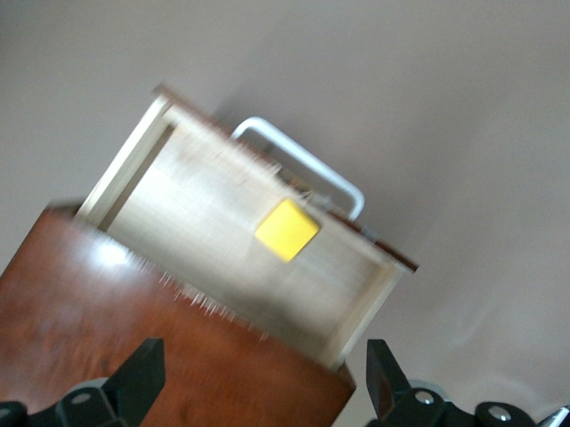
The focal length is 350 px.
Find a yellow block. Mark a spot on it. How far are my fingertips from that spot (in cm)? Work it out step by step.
Where the fingertips would meet: at (266, 347), depth ≈ 16.4 cm
Yellow block: at (288, 229), depth ≈ 37.1 cm
Ahead = object depth − fingertip depth = 37.1 − 16.4 = 20.7 cm
Right of the fingertips ≈ 1.1 cm
Down from the fingertips ≈ -5.0 cm
Distance = √(ahead² + right² + down²) = √(20.7² + 1.1² + (-5.0)²) = 21.3 cm
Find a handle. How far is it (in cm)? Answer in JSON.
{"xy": [353, 193], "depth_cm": 41.1}
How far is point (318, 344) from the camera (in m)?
0.428
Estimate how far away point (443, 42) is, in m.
0.525
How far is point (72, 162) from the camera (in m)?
0.498
